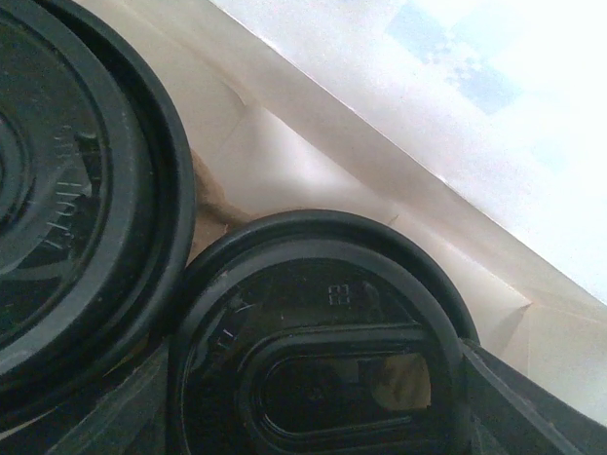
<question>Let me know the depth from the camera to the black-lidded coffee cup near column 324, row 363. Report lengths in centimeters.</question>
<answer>8.3cm</answer>
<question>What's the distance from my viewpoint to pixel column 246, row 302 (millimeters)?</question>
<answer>83mm</answer>
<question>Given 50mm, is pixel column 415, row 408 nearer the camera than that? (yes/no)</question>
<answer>no</answer>
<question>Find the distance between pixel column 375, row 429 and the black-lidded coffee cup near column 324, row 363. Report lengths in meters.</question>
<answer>0.018m</answer>
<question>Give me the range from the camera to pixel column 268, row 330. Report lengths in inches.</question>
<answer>3.3in</answer>
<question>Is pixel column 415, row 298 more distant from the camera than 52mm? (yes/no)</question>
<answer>yes</answer>
